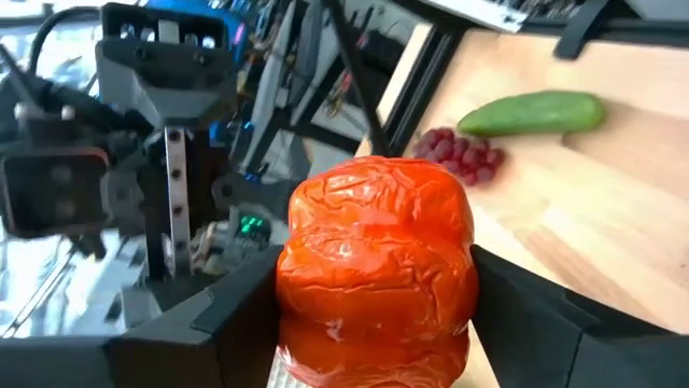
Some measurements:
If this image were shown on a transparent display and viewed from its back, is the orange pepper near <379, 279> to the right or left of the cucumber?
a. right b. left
a
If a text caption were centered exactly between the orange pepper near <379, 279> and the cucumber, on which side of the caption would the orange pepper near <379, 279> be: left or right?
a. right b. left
b
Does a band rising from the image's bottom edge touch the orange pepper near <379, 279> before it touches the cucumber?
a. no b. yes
b
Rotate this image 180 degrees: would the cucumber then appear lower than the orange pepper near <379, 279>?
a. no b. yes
b
